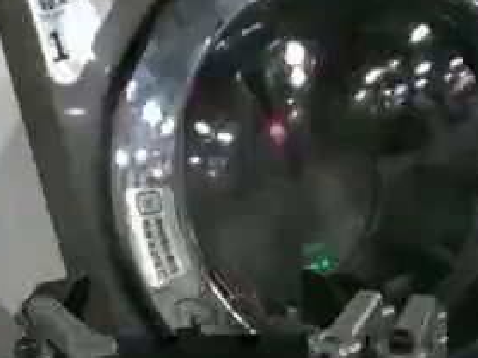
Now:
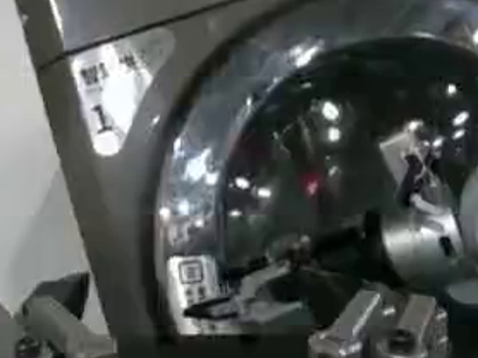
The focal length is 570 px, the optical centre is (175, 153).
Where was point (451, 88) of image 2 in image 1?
[421, 29]
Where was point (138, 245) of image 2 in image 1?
[95, 178]
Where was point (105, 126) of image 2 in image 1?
[63, 54]
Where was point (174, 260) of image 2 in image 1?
[131, 192]
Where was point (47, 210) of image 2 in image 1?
[7, 157]
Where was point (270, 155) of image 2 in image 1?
[232, 88]
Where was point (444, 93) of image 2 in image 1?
[413, 36]
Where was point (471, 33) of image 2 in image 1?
out of view
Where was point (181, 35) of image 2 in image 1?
out of view
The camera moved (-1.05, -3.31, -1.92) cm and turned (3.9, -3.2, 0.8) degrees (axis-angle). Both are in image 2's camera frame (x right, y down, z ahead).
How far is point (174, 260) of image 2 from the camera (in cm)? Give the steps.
Match in image 1: (131, 192)
Lens distortion: small
Without the rotation = (131, 192) rotated by (-3.9, 3.2, -0.8) degrees = (164, 231)
Parallax in y = 231 - 260 = -29 px
Pixels from centre = 231 - 153 = 78 px
Depth = (focal length × move down - pixels from centre × move ahead) / parallax = (570 × (-3.31) - 78 × (-1.92)) / (-29) = (-1886.7 - (-149.76)) / (-29) = -1736.94 / (-29) = 59.9 cm
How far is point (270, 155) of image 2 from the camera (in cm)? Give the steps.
Match in image 1: (232, 88)
Lens distortion: small
Without the rotation = (232, 88) rotated by (-3.9, 3.2, -0.8) degrees = (263, 126)
Parallax in y = 126 - 155 = -29 px
Pixels from centre = 126 - 153 = -27 px
Depth = (focal length × move down - pixels from centre × move ahead) / parallax = (570 × (-3.31) - (-27) × (-1.92)) / (-29) = (-1886.7 - 51.84) / (-29) = -1938.54 / (-29) = 66.8 cm
